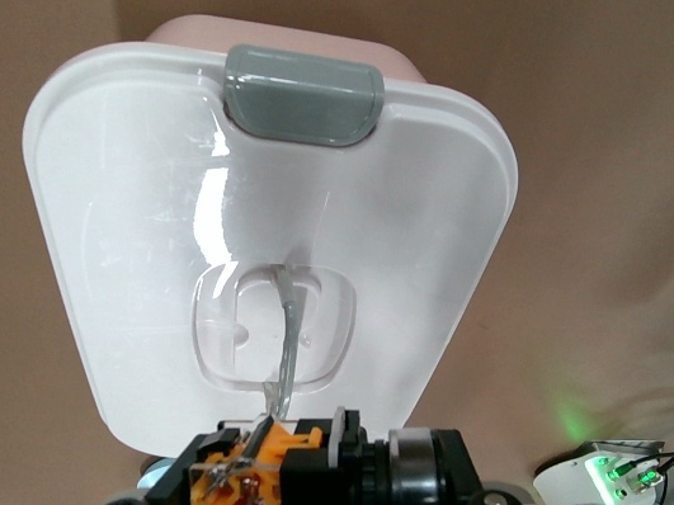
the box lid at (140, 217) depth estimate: 24 cm
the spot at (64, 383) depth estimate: 58 cm
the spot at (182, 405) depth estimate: 36 cm
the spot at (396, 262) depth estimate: 28 cm
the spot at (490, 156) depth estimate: 23 cm
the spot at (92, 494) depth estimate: 78 cm
